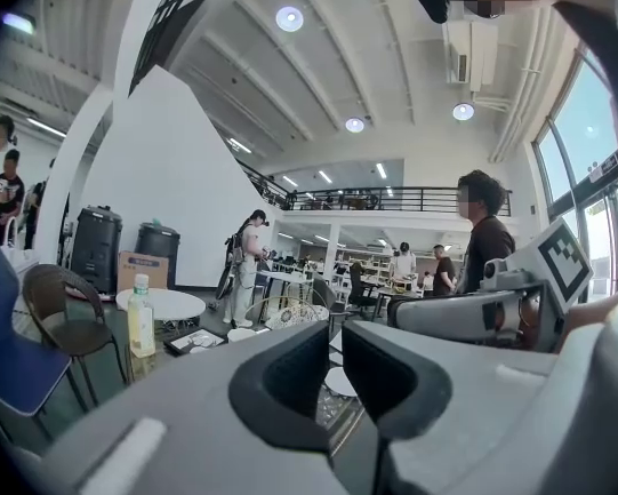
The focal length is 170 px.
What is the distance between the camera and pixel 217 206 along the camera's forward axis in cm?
338.0

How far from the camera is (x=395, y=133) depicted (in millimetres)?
4640

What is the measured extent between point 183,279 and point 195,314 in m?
2.89

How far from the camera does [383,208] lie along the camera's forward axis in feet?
16.55

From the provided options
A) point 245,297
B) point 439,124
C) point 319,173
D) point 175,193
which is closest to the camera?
point 245,297

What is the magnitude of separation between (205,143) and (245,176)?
1137mm

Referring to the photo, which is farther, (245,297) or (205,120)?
(205,120)

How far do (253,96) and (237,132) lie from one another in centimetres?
233.1

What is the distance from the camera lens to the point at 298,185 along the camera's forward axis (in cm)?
874.3

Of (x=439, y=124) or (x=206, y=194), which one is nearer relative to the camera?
(x=206, y=194)

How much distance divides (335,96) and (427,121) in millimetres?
3160

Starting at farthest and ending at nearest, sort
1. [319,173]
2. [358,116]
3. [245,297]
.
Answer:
[319,173] > [358,116] > [245,297]

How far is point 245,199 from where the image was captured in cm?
388.0

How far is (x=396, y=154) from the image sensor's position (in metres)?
4.65

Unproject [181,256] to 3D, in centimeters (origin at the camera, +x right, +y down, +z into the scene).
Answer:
(-239.7, 19.7, 292.2)

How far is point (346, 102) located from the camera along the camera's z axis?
4.48 meters

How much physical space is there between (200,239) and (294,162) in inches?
208.75

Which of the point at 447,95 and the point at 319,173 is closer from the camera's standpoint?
the point at 447,95

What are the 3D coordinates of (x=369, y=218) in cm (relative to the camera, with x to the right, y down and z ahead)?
(179.5, -84.7, 485.9)

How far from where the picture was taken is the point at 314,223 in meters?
5.95

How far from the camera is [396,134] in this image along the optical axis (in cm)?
462.8

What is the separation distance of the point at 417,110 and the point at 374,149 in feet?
6.26

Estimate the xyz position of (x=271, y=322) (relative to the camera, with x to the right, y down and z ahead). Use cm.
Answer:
(-27.7, 54.2, 120.1)
